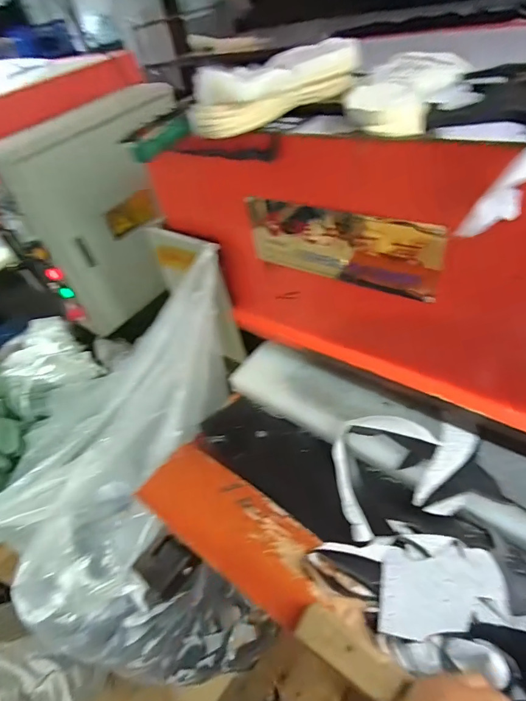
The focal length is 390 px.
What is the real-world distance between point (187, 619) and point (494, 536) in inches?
27.21

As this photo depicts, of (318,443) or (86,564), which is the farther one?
(86,564)

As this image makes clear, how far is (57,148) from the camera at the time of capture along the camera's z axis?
2.819 ft

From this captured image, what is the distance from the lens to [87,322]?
1149mm

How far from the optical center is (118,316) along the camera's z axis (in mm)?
1130

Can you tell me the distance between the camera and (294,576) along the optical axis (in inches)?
19.00

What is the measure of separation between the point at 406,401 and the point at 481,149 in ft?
1.209

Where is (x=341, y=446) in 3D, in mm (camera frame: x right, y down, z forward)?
(118, 144, 583)

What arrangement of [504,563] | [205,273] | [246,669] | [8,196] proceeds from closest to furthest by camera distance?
[504,563] < [205,273] < [8,196] < [246,669]

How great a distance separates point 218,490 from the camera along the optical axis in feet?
1.895

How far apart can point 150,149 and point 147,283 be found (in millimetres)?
688

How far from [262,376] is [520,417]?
389mm

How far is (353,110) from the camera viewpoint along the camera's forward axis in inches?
16.18

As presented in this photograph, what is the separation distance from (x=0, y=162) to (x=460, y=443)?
3.267 feet

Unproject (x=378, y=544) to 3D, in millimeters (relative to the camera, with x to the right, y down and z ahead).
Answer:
(148, 248, 495)

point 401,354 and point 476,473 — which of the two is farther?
point 401,354

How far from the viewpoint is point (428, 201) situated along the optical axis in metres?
0.426

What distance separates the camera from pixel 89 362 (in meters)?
1.236

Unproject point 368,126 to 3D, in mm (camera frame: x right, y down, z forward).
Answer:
(113, -238, 413)

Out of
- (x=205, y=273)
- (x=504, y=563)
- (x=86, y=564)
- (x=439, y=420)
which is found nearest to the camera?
(x=504, y=563)

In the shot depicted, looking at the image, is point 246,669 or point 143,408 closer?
point 143,408

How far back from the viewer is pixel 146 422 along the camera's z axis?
0.679 meters

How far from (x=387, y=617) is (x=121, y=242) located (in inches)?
39.16
